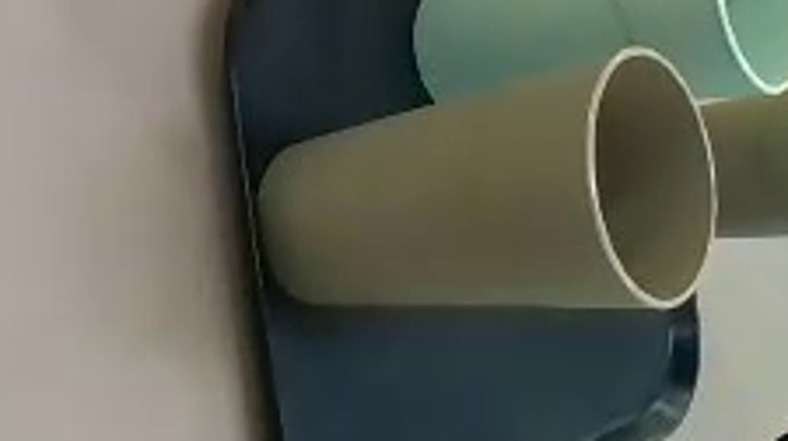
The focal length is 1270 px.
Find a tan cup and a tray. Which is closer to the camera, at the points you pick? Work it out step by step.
Tan cup: pixel (548, 190), depth ≈ 39.1 cm
Tray: pixel (422, 425), depth ≈ 54.9 cm
Comparison: 39.1 < 54.9
Closer to the camera: tan cup
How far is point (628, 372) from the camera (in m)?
0.698
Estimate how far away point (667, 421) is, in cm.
71.2
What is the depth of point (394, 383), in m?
0.534
